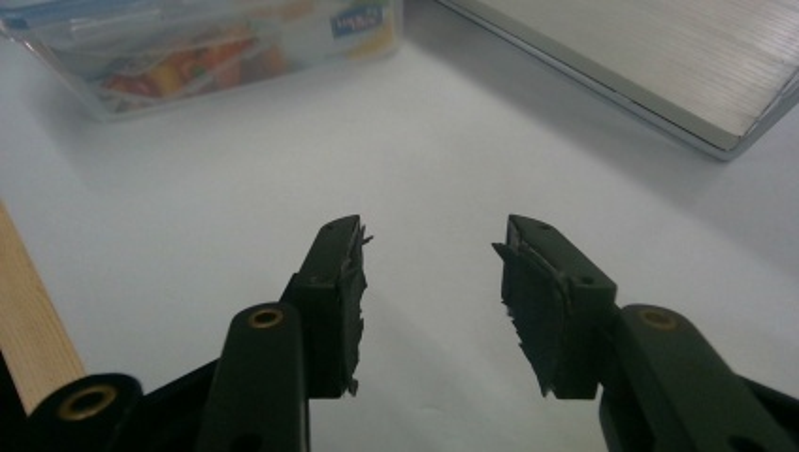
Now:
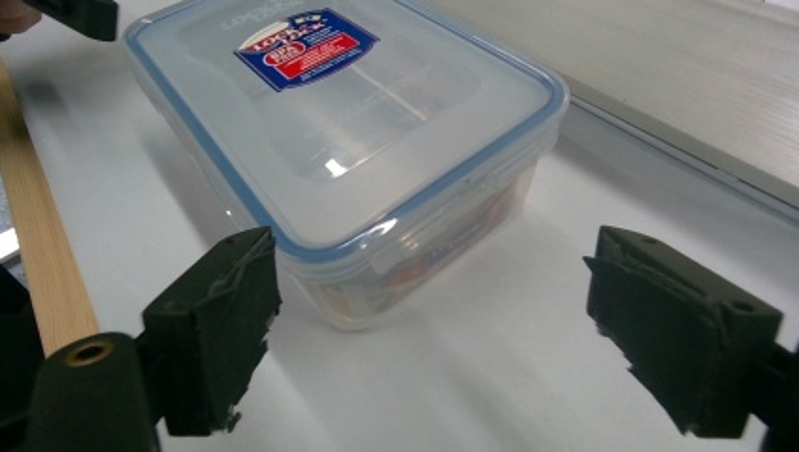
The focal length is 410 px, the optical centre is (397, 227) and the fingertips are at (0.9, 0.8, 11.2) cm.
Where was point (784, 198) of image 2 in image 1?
[672, 119]
